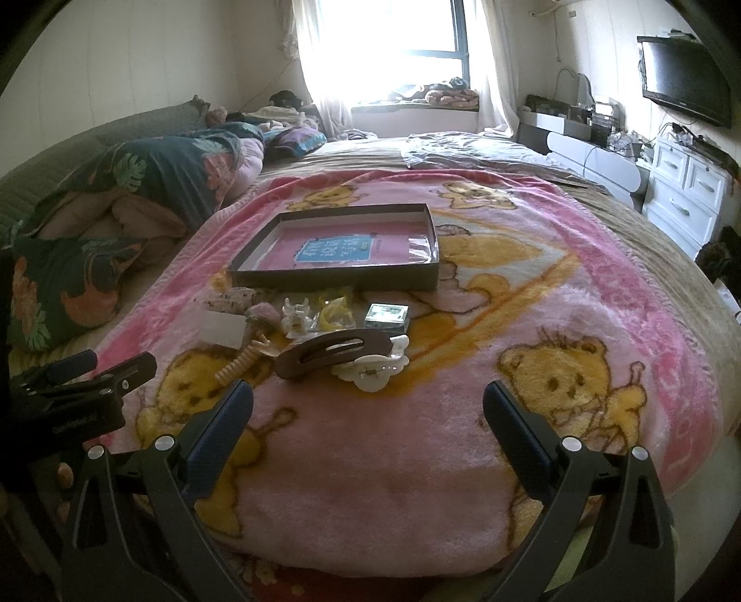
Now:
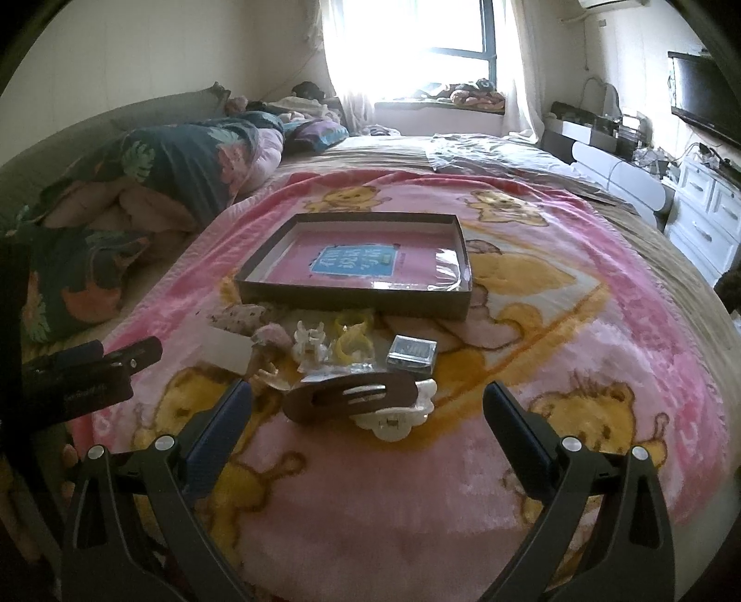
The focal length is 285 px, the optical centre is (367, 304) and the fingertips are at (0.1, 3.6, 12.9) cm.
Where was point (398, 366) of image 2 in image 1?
[375, 328]
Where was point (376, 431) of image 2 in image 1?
[358, 382]
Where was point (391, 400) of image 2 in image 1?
[368, 350]
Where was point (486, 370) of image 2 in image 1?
[456, 328]
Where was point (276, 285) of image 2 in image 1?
[265, 272]
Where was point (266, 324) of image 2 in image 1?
[258, 304]
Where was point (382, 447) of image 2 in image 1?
[364, 396]
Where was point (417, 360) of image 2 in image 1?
[391, 321]
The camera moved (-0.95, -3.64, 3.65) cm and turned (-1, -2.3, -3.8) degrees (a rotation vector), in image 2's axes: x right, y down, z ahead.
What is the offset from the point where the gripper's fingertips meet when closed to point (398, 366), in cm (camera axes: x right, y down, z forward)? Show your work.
Same point in image 1: (375, 328)
Lens distortion: small
Corrected for the turn = (375, 328) rotated by (1, 2.3, 3.8) degrees = (385, 324)
Parallax in y = 324 - 366 = -42 px
Pixels from centre = 324 - 304 = 20 px
Depth = (focal length * move down - pixels from centre * move ahead) / parallax = (285 * (-3.64) - 20 * 3.65) / (-42) = (-1037.4 - 73) / (-42) = -1110.4 / (-42) = 26.4 cm
Right of the camera: about 3.0 cm
Down from the camera: about 5.9 cm
Offset = (right, down, depth) - fingertips = (3.0, 5.9, 26.4) - (0.1, 3.6, 12.9) = (2.9, 2.3, 13.5) cm
Between the fingers? no
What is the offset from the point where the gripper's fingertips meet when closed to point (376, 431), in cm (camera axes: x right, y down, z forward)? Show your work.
Same point in image 1: (358, 382)
Lens distortion: too large to triangulate
Estimated depth: about 21.0 cm
Right of the camera: about 0.7 cm
Down from the camera: about 10.1 cm
Offset = (right, down, depth) - fingertips = (0.7, 10.1, 21.0) - (0.1, 3.6, 12.9) = (0.6, 6.5, 8.1) cm
Between the fingers? no
